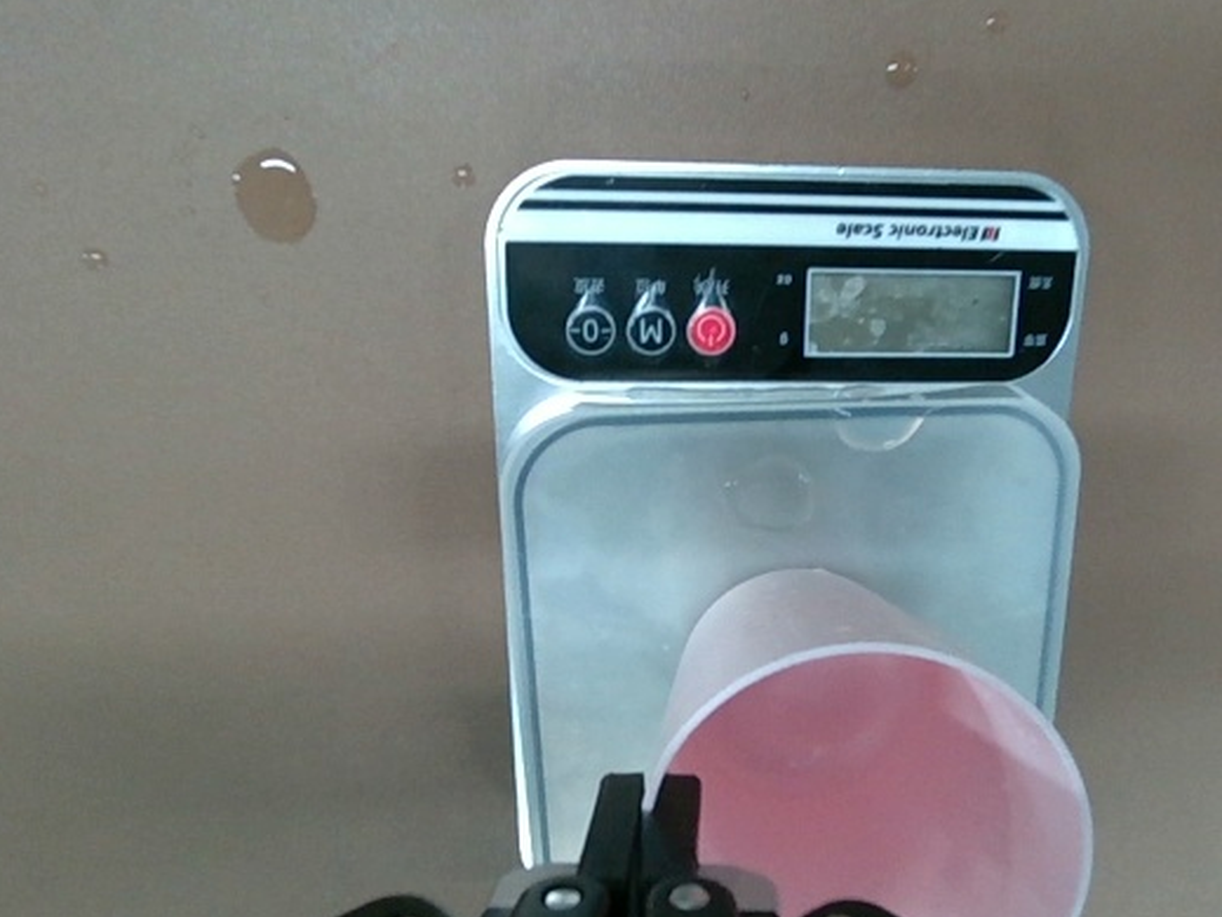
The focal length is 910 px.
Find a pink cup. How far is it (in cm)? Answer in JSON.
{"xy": [873, 770], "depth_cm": 22.2}
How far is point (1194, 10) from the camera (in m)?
0.231
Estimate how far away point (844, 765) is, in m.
0.228
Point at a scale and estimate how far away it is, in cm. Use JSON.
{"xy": [762, 370], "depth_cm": 22.7}
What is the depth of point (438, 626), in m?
0.258
